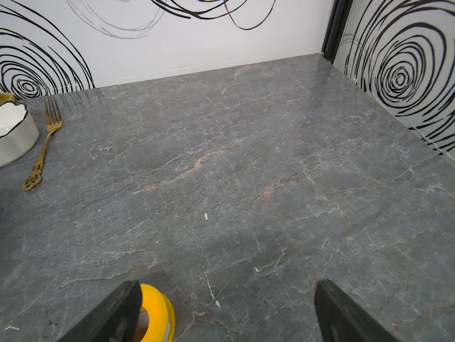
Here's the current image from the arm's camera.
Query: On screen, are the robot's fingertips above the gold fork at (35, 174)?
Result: No.
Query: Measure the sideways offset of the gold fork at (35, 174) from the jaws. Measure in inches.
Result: 11.8 inches to the left.
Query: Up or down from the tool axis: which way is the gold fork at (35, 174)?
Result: Down.
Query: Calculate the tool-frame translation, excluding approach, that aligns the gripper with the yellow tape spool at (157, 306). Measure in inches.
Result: 2.4 inches to the left and 3.1 inches down.
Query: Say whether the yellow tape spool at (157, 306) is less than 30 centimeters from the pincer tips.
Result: Yes.
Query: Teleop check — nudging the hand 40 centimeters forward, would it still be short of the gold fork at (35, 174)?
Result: No.
